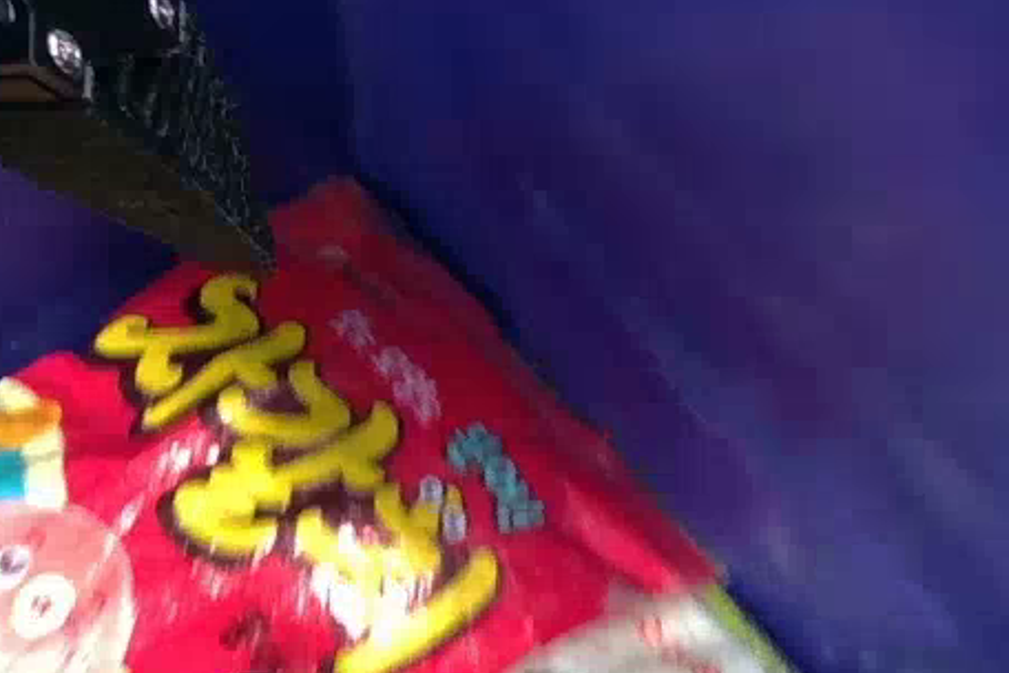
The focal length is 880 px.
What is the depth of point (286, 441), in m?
0.23
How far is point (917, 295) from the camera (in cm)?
15.9
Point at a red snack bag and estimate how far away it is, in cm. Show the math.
Pixel: (355, 508)
Edge pixels: (136, 598), (528, 374)
Size in pixels = √((528 − 136)² + (598 − 374)²) = 451 px
Real size ≈ 12.6 cm
Depth = focal length × real size ÷ size in pixels = 880 × 12.6 ÷ 451 = 24.6 cm
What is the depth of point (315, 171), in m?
0.28
